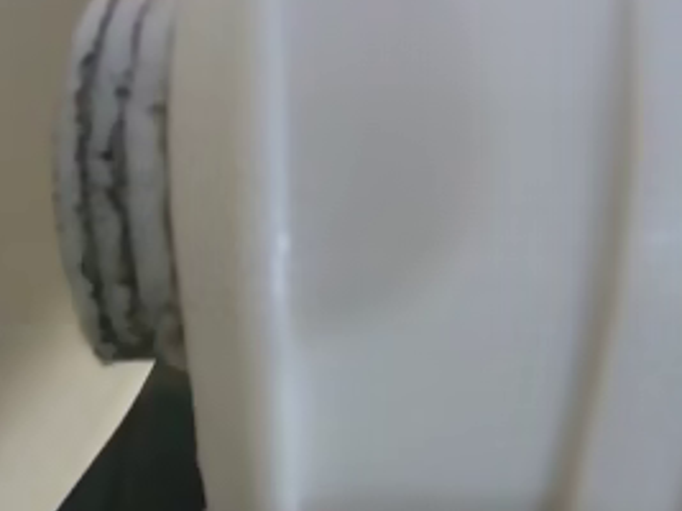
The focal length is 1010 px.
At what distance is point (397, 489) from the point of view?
5.6 centimetres

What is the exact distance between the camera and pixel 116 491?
0.071m

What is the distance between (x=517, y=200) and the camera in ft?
0.185

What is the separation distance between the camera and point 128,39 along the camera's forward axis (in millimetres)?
63

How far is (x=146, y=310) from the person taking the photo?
0.205ft

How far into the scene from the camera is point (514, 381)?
5.6 centimetres

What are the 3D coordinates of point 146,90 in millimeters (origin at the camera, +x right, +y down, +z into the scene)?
(-12, -10, 62)

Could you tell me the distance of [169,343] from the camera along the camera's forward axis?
0.206 feet

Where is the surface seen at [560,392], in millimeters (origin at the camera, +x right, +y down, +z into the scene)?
(12, 8, 57)

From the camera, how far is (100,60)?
63 millimetres

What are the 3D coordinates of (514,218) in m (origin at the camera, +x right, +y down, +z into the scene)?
(0.010, -0.002, 0.056)

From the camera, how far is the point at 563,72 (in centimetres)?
5.7
